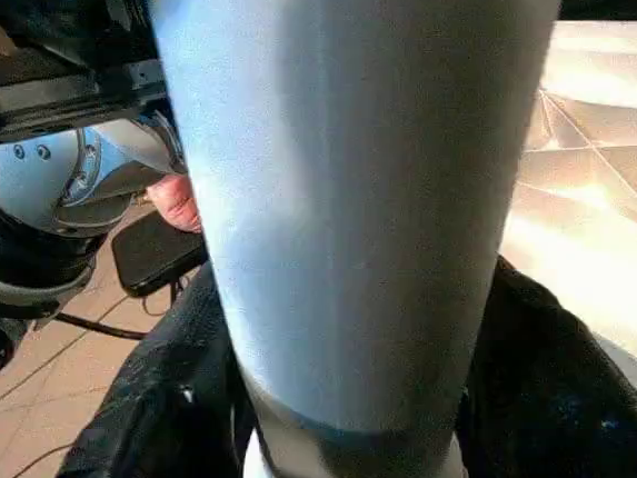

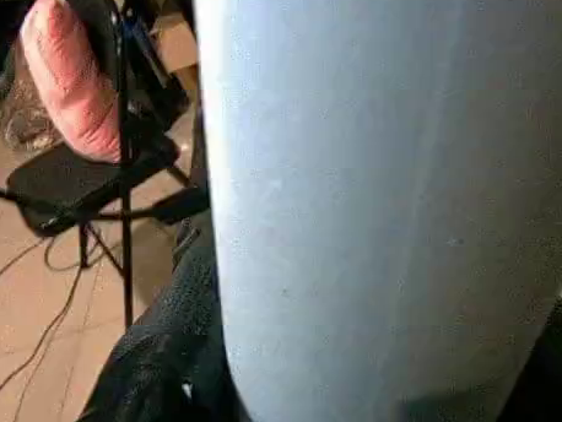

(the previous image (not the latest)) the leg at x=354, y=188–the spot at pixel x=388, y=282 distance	1.3 cm
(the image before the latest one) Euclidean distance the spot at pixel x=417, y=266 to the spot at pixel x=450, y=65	2.3 cm
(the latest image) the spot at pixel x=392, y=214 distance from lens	4.7 cm
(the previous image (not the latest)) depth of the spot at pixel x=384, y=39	4.0 cm
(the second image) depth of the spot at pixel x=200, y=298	7.8 cm
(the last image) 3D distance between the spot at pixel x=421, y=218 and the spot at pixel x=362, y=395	2.7 cm
